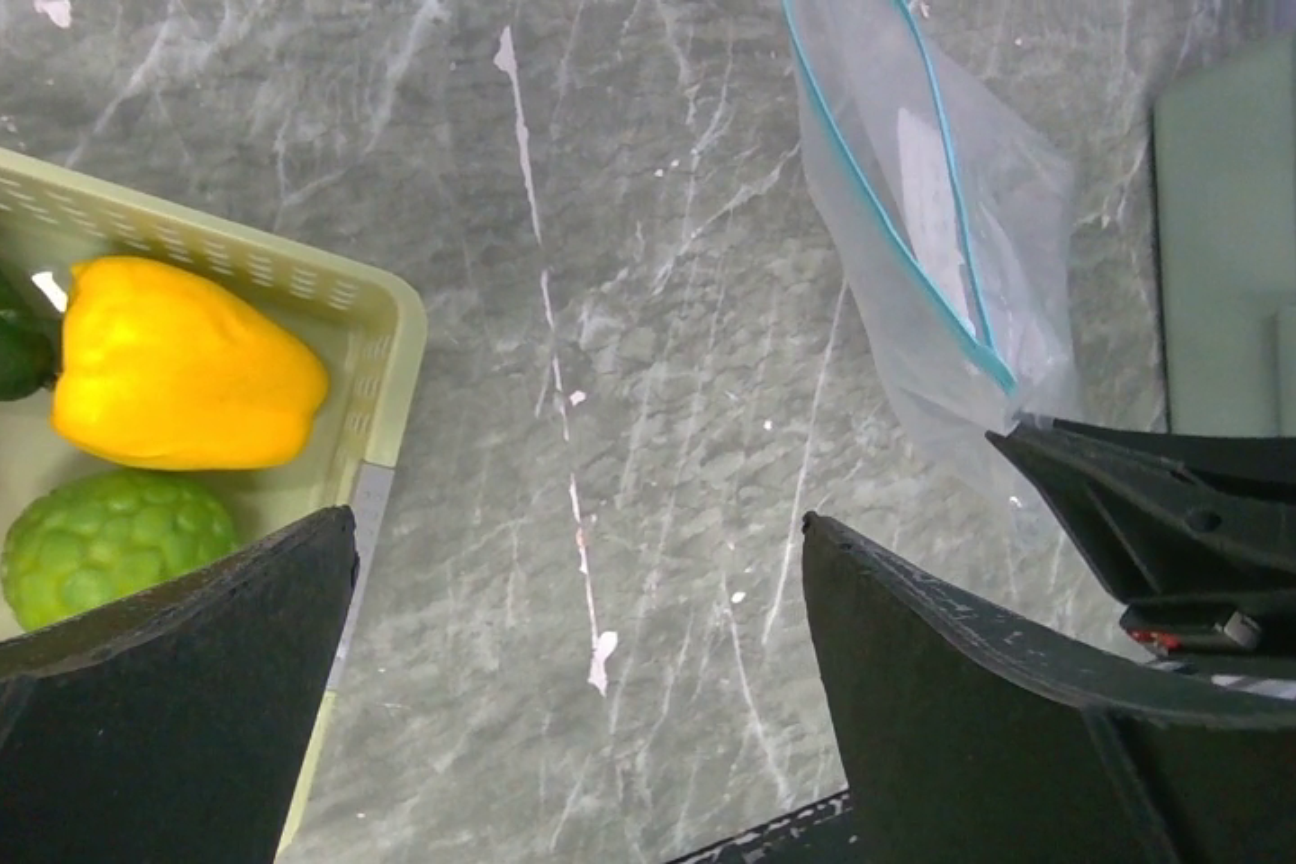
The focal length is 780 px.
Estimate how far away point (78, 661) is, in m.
0.08
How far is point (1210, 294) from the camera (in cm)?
50.5
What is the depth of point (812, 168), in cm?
42.1
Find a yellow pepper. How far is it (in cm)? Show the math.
Pixel: (191, 387)
Edge pixels: (174, 468), (209, 281)
Size in the image = sqrt((209 - 174)**2 + (468 - 281)**2) = 190 px
True size ~ 6.6 cm
Depth = focal length * true size / size in the image = 780 * 6.6 / 190 = 27.1 cm
